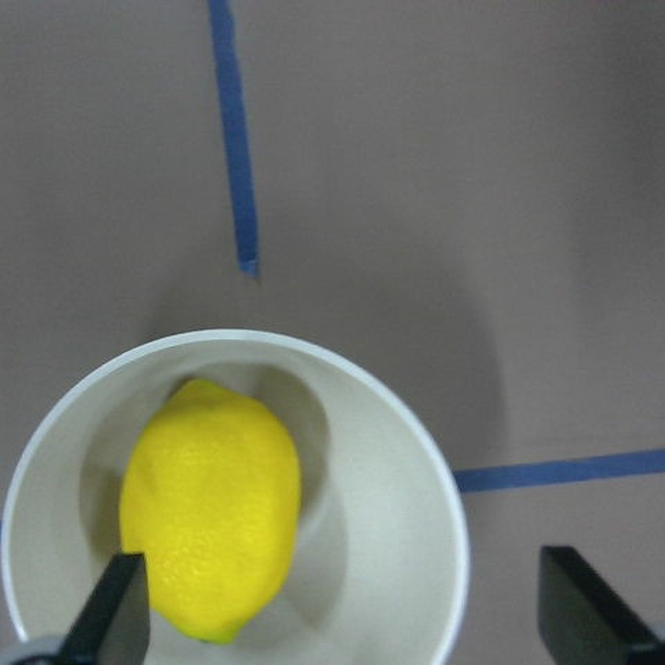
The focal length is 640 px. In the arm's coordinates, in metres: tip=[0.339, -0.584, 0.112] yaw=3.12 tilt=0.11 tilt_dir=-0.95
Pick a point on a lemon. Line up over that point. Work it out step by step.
Lemon: at (209, 502)
Going straight down, the gripper lands at: (338, 465)
Offset right in the image ≈ -0.044 m
Offset up in the image ≈ 0.000 m
Image right, in the arm's axes = (cos(yaw), sin(yaw)) = (cos(3.12), sin(3.12)) = (-1.000, 0.022)
Image up, in the arm's axes = (-sin(yaw), cos(yaw)) = (-0.022, -1.000)
Move = offset right * image right + offset up * image up = -0.044 * (-1.000, 0.022) + 0.000 * (-0.022, -1.000) = (0.044, -0.001) m
New position = tip + move = (0.339, -0.584) + (0.044, -0.001) = (0.383, -0.585) m
Distance to move = sqrt(0.044^2 + (-0.001)^2) = 0.044 m
Lined up before moving (within 0.02 m)? 0.044 >= 0.02, so no
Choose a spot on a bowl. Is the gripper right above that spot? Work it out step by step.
Bowl: at (373, 595)
Going straight down, the gripper lands at: (338, 465)
Offset right in the image ≈ 0.012 m
Offset up in the image ≈ -0.046 m
Image right, in the arm's axes = (cos(yaw), sin(yaw)) = (cos(3.12), sin(3.12)) = (-1.000, 0.022)
Image up, in the arm's axes = (-sin(yaw), cos(yaw)) = (-0.022, -1.000)
Move = offset right * image right + offset up * image up = 0.012 * (-1.000, 0.022) + (-0.046) * (-0.022, -1.000) = (-0.011, 0.046) m
New position = tip + move = (0.339, -0.584) + (-0.011, 0.046) = (0.328, -0.538) m
Distance to move = sqrt((-0.011)^2 + 0.046^2) = 0.047 m
Lined up (within 0.02 m)? 0.047 >= 0.02, so no
